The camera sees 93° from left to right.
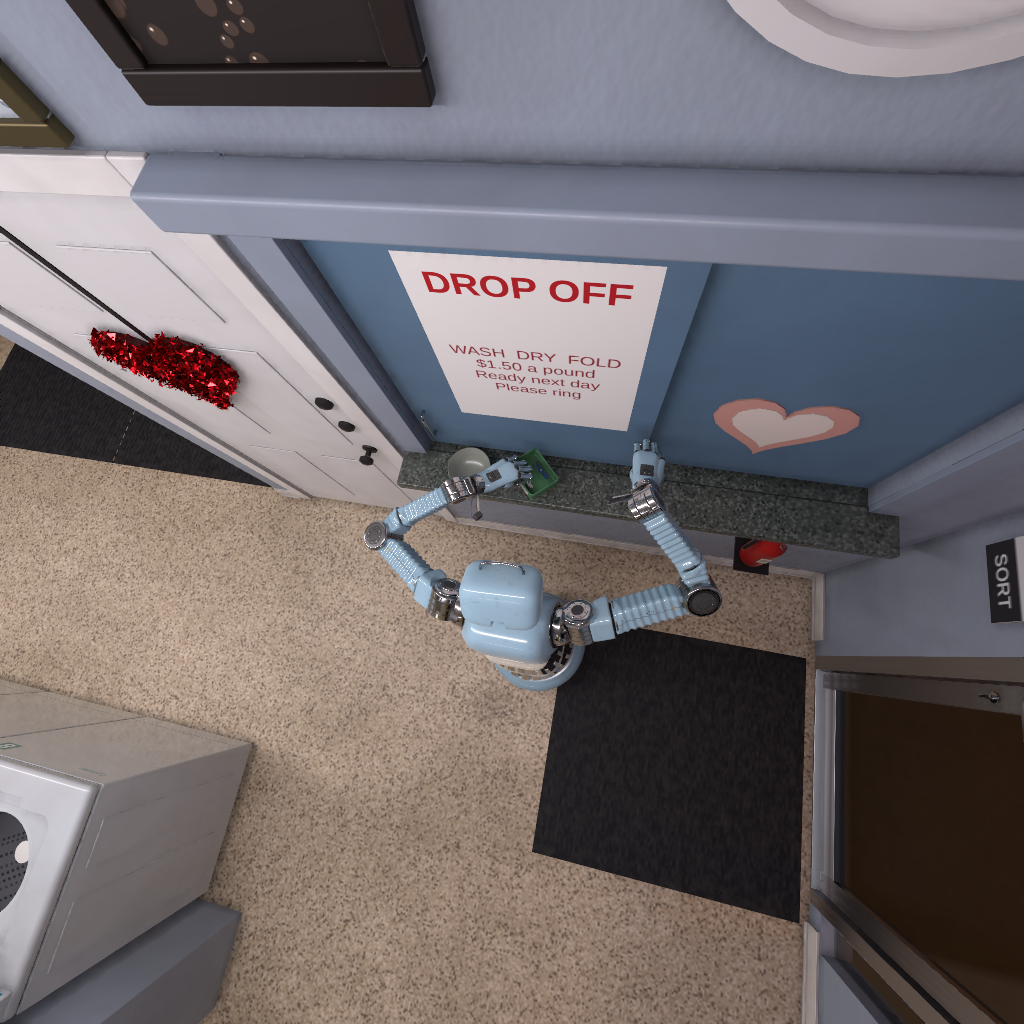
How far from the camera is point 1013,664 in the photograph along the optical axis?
1.286 m

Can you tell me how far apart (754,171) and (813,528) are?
1220 millimetres

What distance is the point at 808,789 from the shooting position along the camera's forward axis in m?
2.190

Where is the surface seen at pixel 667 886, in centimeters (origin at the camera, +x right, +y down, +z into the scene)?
(69.7, 168.0, 214.6)

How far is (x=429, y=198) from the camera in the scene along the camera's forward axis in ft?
2.090

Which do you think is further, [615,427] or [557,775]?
[557,775]

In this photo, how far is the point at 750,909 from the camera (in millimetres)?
2087

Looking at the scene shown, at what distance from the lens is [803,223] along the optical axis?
0.559 metres

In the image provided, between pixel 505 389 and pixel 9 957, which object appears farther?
pixel 9 957

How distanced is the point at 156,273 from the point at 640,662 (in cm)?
236.0

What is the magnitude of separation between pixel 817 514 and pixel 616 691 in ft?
4.370

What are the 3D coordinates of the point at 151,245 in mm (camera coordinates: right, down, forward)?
(-719, -531, 954)

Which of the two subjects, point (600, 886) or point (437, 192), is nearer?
point (437, 192)

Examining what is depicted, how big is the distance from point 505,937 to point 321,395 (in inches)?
96.68

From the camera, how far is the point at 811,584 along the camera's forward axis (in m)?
2.436

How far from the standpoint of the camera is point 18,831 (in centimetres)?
196.8

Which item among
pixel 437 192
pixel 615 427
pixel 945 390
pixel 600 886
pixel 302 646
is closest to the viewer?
pixel 437 192

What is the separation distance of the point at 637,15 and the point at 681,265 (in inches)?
14.28

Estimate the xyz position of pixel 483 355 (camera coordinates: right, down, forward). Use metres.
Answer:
(-0.069, -0.377, 1.152)

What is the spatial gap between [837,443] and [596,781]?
184.8 cm

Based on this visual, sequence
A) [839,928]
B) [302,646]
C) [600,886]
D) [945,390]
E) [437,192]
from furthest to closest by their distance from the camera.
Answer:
[302,646]
[600,886]
[839,928]
[945,390]
[437,192]

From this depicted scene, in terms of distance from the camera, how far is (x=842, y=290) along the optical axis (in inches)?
32.08

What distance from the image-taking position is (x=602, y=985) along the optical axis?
6.817 feet
